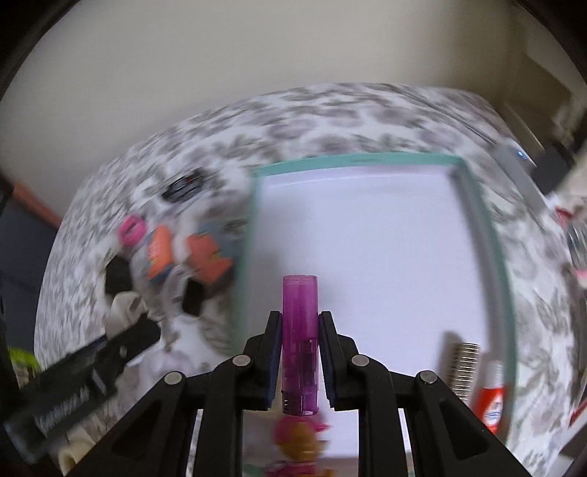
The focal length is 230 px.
### Of the point at (204,125) and the point at (157,301), which has the smaller depth?
The point at (157,301) is closer.

### whats closer to the camera the point at (248,229) or the point at (278,343)
The point at (278,343) is nearer.

### What's the camera depth reading for the point at (300,171)?
It's roughly 23.2 cm from the lens.

